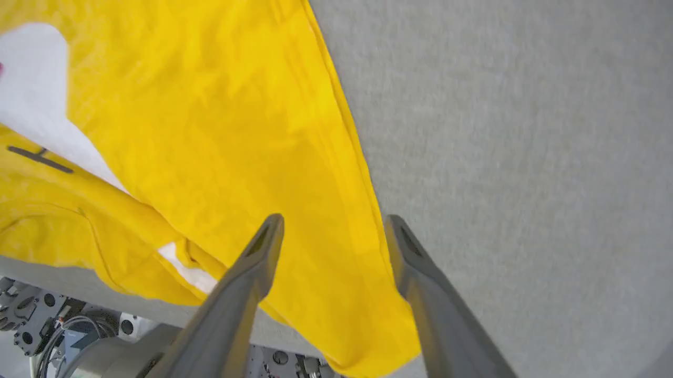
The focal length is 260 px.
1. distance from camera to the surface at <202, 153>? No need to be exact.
about 16 centimetres
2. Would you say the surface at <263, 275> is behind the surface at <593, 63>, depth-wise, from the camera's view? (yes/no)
no
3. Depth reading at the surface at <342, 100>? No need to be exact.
about 15 centimetres
